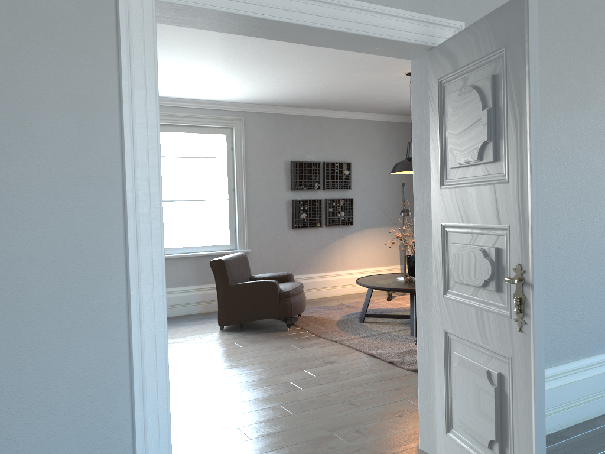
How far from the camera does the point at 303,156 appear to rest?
24.8 ft

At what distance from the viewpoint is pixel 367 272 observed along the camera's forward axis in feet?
26.5

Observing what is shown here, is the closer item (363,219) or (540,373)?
(540,373)

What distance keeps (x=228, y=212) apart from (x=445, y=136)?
485cm

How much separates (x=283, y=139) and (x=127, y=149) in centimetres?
566

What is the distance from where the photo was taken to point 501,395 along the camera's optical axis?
2133 millimetres

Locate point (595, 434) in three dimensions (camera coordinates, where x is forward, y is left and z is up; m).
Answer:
(2.92, -1.64, -1.17)

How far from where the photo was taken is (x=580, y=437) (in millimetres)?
2890

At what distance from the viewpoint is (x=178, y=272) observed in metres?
6.67

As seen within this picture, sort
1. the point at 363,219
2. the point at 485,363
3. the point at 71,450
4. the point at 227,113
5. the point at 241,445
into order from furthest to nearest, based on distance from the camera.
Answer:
the point at 363,219
the point at 227,113
the point at 241,445
the point at 485,363
the point at 71,450

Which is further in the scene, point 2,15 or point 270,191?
point 270,191

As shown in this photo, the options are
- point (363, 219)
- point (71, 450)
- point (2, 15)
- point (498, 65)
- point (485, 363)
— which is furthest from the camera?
point (363, 219)

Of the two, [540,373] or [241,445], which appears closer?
[540,373]

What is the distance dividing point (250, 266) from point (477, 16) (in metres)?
5.03

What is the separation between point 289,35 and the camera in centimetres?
231

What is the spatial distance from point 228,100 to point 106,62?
16.6ft

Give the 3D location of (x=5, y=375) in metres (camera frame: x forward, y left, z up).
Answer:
(1.68, 0.95, -0.48)

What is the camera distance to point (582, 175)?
3132mm

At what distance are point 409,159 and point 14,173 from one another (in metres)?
4.47

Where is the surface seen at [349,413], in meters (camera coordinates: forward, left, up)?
(3.32, -0.30, -1.20)

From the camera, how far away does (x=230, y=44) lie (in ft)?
14.8

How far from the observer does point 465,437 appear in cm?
241

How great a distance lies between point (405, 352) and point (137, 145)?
340cm
